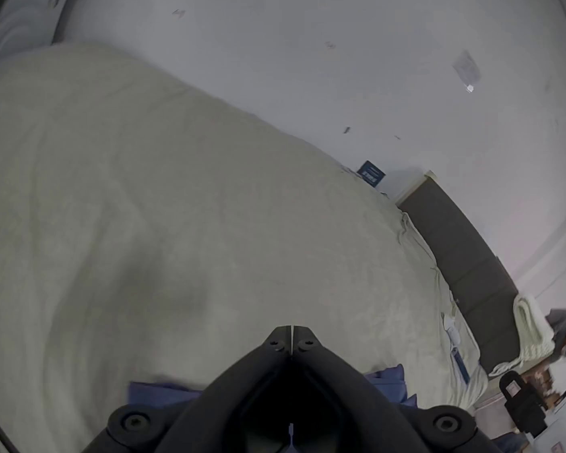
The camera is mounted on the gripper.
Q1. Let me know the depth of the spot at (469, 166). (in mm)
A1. 1239 millimetres

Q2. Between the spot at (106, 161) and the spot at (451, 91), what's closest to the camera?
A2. the spot at (106, 161)

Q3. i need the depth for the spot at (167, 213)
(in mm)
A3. 315 millimetres

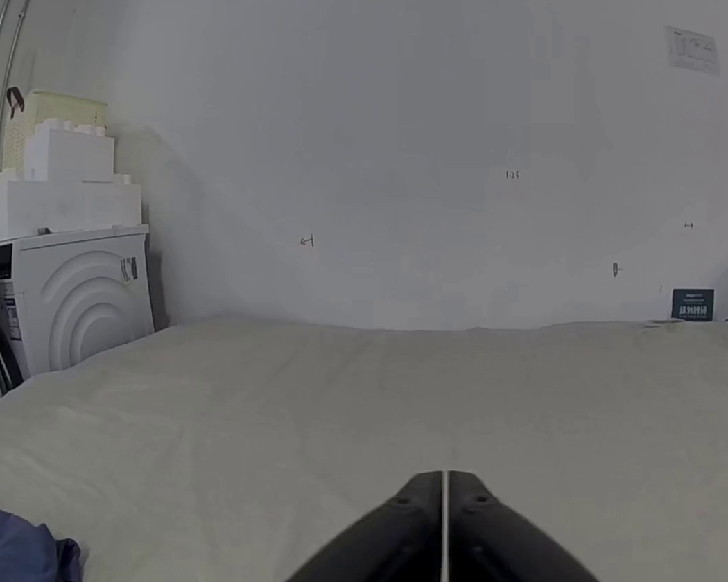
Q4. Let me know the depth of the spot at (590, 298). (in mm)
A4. 1067 millimetres

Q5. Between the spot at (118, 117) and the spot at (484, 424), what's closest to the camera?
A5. the spot at (484, 424)

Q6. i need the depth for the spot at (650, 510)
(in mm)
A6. 297 millimetres

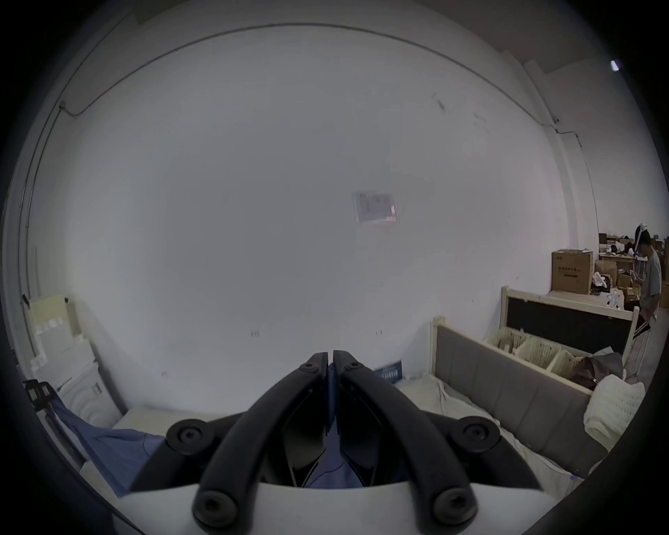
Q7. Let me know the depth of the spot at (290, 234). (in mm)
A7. 910 millimetres

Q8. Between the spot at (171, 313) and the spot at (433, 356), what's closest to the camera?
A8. the spot at (171, 313)

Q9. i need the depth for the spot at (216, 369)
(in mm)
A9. 840 millimetres

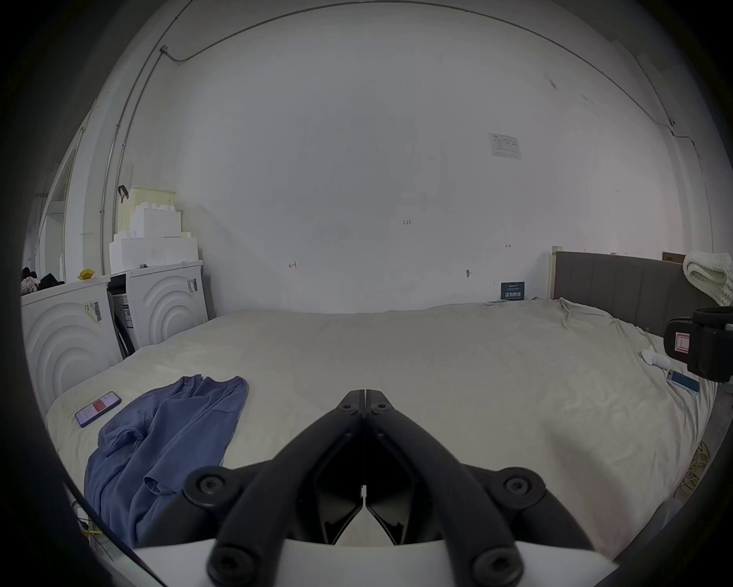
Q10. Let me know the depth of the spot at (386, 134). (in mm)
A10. 1042 millimetres

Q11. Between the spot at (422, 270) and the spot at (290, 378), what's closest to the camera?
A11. the spot at (290, 378)

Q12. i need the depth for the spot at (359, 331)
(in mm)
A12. 859 millimetres

